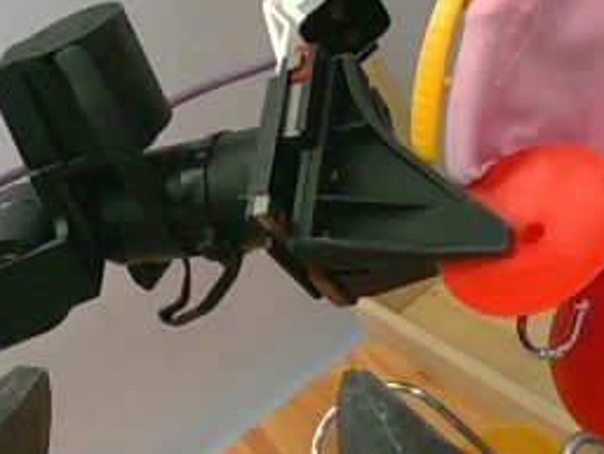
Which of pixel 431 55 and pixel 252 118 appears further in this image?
pixel 252 118

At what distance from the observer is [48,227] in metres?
0.438

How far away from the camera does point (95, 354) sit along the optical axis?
3.079 feet

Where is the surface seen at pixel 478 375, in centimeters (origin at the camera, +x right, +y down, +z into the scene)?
(15.0, 12.7, 79.1)

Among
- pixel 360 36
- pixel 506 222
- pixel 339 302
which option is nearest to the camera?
pixel 506 222

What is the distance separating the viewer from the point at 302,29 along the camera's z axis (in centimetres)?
44.0

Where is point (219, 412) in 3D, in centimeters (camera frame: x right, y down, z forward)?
(-9.3, 21.0, 102.1)

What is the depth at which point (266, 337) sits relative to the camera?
102.2cm

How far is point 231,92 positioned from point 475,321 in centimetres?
33.5

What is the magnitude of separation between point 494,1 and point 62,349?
688mm

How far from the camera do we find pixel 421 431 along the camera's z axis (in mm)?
115

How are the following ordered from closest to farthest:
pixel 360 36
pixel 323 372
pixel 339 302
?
1. pixel 339 302
2. pixel 360 36
3. pixel 323 372

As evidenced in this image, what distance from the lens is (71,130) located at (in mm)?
416

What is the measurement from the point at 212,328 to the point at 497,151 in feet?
2.162

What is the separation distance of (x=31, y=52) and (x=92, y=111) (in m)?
0.038

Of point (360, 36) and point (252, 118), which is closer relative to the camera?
point (360, 36)

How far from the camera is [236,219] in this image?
41.4 cm

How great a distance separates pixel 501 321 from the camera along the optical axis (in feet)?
2.985

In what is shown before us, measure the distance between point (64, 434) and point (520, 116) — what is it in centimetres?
72.8

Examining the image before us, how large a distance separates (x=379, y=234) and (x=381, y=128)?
0.048 meters

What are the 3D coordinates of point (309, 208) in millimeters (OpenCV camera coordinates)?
(2, -8, 385)

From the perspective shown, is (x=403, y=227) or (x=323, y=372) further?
(x=323, y=372)

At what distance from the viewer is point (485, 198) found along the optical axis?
37.2 cm
